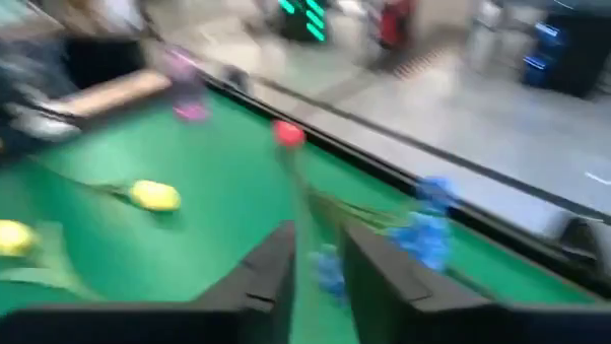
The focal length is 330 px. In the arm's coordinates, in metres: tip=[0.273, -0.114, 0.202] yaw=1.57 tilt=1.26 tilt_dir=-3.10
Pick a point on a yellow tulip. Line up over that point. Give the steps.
Yellow tulip: pixel (156, 197)
Going straight down, the gripper lands: below the picture
Offset right in the picture ~ -0.199 m
Offset up in the picture ~ 0.243 m
Picture right, in the arm's axes = (cos(yaw), sin(yaw)) = (cos(1.57), sin(1.57)) = (0.001, 1.000)
Picture up, in the arm's axes = (-sin(yaw), cos(yaw)) = (-1.000, 0.001)
Move = offset right * picture right + offset up * picture up = -0.199 * (0.001, 1.000) + 0.243 * (-1.000, 0.001) = (-0.243, -0.199) m
Target = tip + move = (0.273, -0.114) + (-0.243, -0.199) = (0.030, -0.313) m
Distance to move = sqrt((-0.243)**2 + (-0.199)**2) = 0.314 m
Lined up before the move (within 0.02 m)? 0.314 >= 0.02, so no
